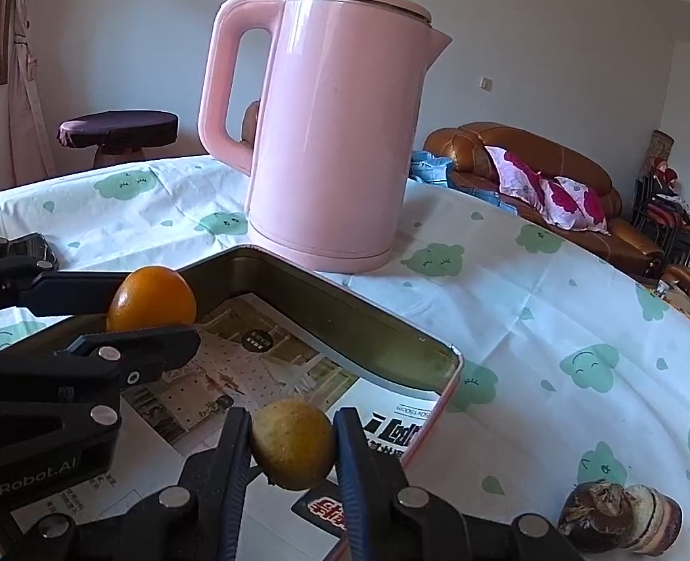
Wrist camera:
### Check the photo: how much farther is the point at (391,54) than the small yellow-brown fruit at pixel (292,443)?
From the camera, the point at (391,54) is more distant than the small yellow-brown fruit at pixel (292,443) by 6 inches.

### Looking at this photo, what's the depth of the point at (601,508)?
The point at (601,508) is at a depth of 6 inches.

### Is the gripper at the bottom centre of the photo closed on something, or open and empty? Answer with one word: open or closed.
Closed

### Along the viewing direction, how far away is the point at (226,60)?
As far as I can tell, the point at (226,60) is 12 inches from the camera.

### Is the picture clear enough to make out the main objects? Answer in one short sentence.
Yes, the main objects are clear and reasonably well lit.

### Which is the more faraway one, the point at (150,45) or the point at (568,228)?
Ranking the point at (150,45) and the point at (568,228) by depth, the farther comes out as the point at (568,228).

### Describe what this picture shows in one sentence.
Two black robot grippers hold round fruits over an open tray lined with printed paper, on a table with a pink kettle and a white and green patterned cloth.

